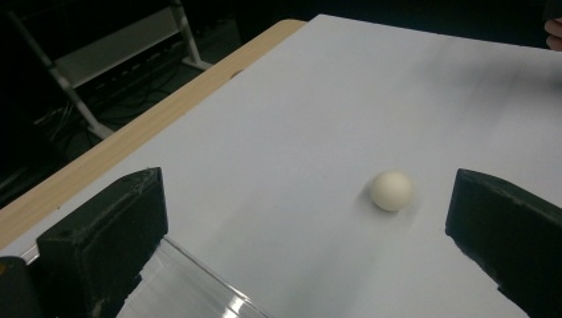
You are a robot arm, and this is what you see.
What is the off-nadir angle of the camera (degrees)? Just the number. 42
